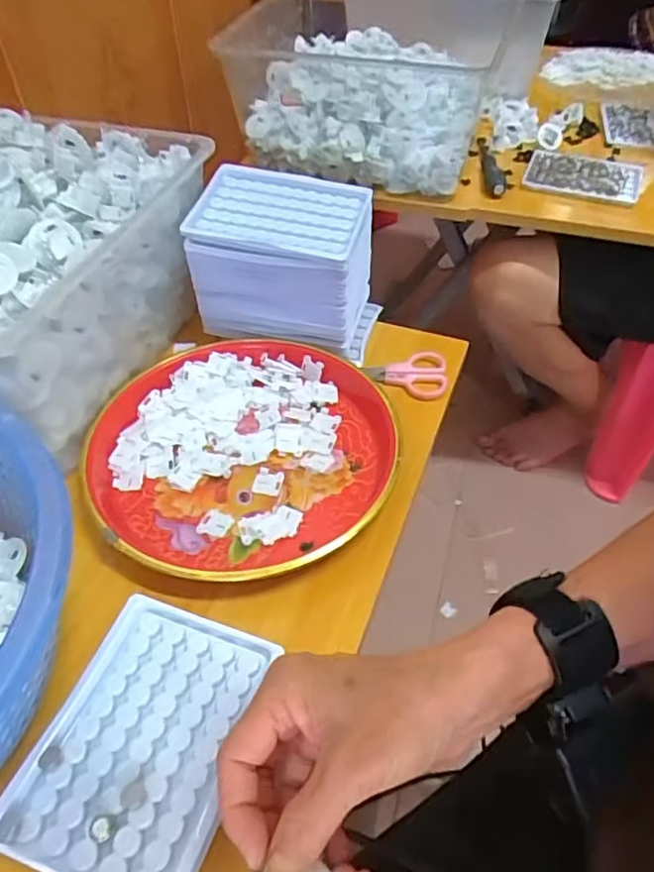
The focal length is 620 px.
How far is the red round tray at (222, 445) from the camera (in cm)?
45.3
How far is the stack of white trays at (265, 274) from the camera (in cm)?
52.5
